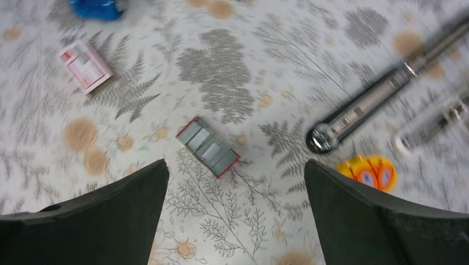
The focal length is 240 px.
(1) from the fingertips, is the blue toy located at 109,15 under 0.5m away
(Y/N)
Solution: Y
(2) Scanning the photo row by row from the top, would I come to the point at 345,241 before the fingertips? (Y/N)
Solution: N
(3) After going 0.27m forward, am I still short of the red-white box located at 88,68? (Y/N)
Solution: N
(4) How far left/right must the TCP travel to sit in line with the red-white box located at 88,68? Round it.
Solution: left by 0.18m
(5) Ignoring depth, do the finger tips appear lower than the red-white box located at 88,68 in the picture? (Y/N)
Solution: Y
